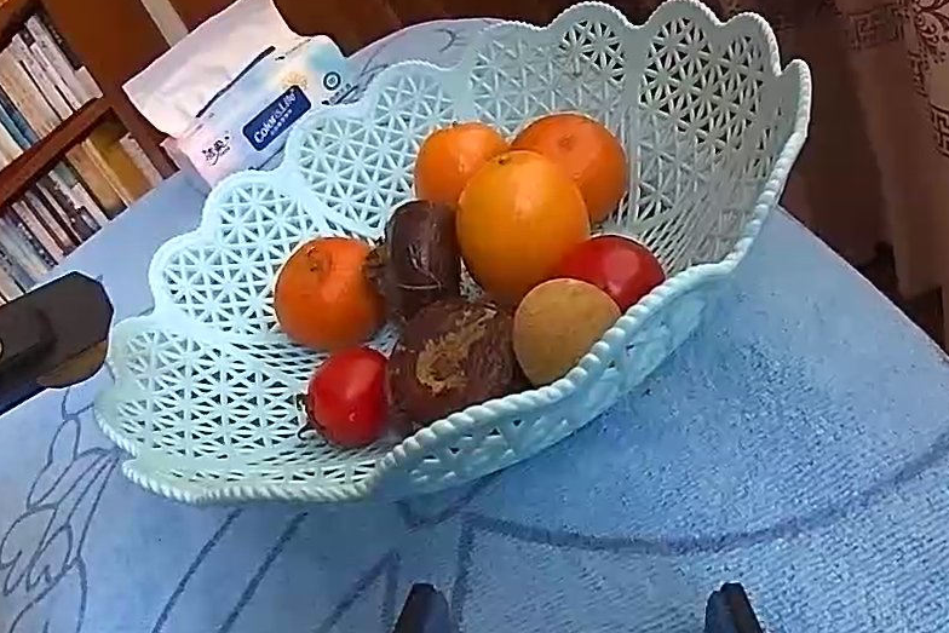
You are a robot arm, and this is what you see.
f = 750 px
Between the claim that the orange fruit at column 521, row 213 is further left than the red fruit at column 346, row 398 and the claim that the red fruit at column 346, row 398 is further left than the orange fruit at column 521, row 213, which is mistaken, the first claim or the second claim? the first claim
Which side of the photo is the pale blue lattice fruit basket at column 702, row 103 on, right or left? right
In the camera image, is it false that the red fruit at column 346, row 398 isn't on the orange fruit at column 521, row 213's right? no
